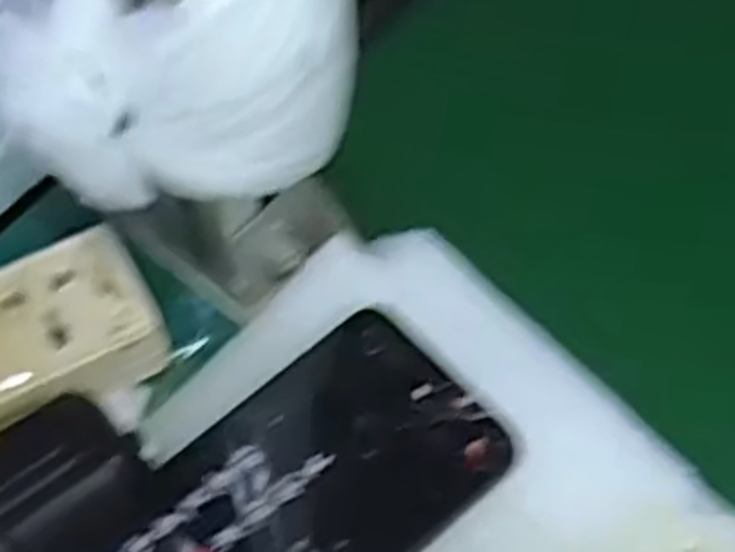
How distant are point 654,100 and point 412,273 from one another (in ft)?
1.884

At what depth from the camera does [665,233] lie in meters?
0.859

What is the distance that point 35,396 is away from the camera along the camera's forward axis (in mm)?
332

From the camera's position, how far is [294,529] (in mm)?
316

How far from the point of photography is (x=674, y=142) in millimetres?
866

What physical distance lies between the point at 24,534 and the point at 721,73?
71.0cm

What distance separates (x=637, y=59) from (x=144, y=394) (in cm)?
64.1

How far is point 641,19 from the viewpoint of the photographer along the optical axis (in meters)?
0.883

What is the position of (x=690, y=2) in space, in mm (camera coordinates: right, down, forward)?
(248, -210, 867)

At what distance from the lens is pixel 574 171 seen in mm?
896

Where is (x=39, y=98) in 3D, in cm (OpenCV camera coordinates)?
(-8.9, -4.8, 27.2)

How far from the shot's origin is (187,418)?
34.1 cm

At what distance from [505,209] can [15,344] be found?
24.40 inches

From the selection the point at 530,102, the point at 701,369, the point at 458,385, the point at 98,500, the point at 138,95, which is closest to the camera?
the point at 138,95

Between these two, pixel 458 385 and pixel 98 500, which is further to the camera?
pixel 458 385

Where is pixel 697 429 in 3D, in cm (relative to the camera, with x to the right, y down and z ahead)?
(25.2, 12.0, 81.6)

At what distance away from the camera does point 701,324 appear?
0.830m

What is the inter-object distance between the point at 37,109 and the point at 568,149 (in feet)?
2.229

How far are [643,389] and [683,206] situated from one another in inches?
5.83

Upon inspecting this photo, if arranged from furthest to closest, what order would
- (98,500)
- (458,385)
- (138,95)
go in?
(458,385) → (98,500) → (138,95)

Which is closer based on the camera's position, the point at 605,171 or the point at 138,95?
the point at 138,95

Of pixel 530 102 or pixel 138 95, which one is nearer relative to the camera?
pixel 138 95

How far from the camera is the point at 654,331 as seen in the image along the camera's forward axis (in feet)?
2.793
